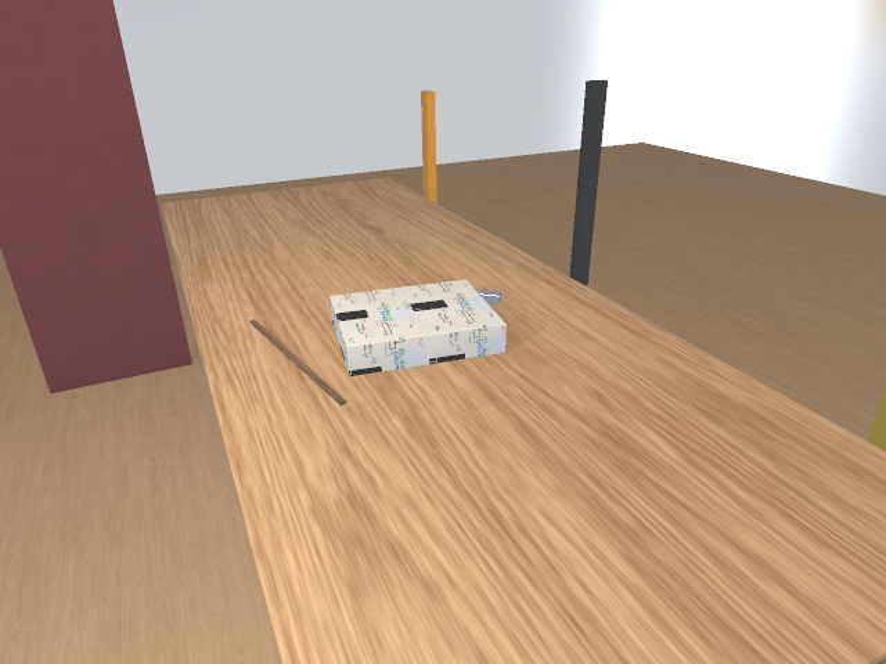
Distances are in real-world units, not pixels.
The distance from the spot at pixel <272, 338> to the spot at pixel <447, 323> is 263 millimeters.
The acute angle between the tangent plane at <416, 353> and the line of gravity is 0 degrees.
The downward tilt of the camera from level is 26 degrees.
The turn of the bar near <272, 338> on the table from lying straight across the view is 53 degrees.
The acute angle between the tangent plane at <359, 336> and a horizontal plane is 1 degree.
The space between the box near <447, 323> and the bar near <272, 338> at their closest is 34 millimeters.
